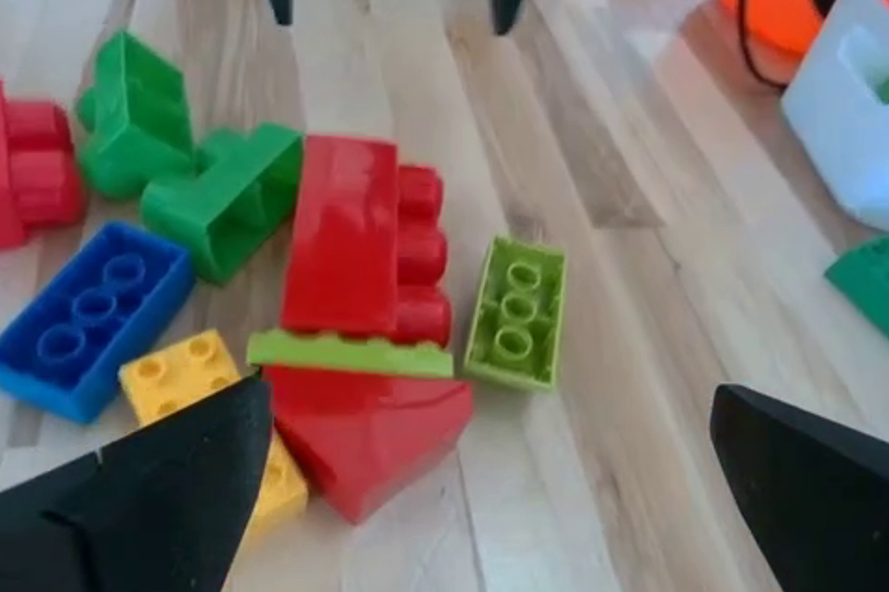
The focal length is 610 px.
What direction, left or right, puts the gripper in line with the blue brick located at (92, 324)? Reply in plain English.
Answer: To bring the tool in line with the blue brick located at (92, 324), nudge it left.
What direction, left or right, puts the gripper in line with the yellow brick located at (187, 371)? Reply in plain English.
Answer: To bring the tool in line with the yellow brick located at (187, 371), nudge it left.
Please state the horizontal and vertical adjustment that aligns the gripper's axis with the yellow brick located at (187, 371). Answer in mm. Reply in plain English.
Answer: To line the gripper up with the yellow brick located at (187, 371) in its own frame, it should move 89 mm left and 31 mm down.
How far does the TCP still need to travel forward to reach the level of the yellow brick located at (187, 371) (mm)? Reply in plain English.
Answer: Projected onto the approach axis, the distance from the fingertips to the yellow brick located at (187, 371) comes to 73 mm.
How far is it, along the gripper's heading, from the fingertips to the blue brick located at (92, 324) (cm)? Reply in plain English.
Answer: The forward distance from the fingertips along the gripper's pointing direction to the blue brick located at (92, 324) is 8.1 cm.
